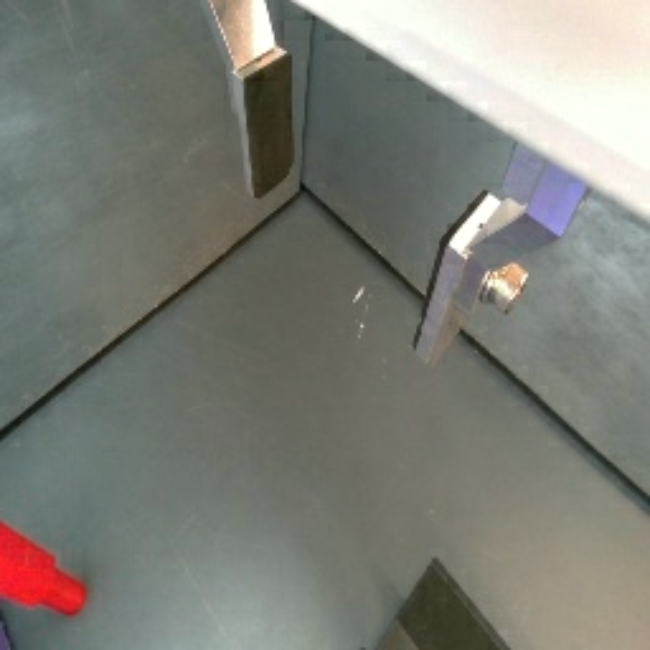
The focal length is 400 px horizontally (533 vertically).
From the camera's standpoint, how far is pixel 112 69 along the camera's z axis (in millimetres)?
334

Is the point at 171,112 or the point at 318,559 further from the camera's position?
the point at 171,112

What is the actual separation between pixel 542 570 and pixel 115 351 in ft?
1.166

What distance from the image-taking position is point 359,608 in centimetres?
25.7

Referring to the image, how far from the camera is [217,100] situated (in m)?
0.381

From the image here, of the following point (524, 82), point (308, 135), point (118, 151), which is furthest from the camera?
point (308, 135)

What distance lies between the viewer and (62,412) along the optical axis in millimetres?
319

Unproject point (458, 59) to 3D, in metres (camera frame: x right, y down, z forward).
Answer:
(0.024, -0.034, 0.067)

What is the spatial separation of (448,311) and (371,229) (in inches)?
11.20

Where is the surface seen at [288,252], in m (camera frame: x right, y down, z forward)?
(-0.029, -0.057, 0.404)

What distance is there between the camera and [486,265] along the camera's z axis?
109 millimetres

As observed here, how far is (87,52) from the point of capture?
1.062 ft

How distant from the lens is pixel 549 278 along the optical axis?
11.91 inches

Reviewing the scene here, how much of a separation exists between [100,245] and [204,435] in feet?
0.499

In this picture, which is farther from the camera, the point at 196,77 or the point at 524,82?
the point at 196,77

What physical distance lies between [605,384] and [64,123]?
17.66 inches

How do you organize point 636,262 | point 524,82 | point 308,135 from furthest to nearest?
point 308,135
point 636,262
point 524,82

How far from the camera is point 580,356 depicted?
0.999 ft

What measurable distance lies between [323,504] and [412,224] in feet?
0.682

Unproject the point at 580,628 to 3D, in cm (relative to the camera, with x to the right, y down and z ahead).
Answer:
(16.8, 14.4, 25.2)

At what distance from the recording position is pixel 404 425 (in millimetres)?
316

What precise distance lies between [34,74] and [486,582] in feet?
1.426

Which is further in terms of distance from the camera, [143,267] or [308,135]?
[308,135]
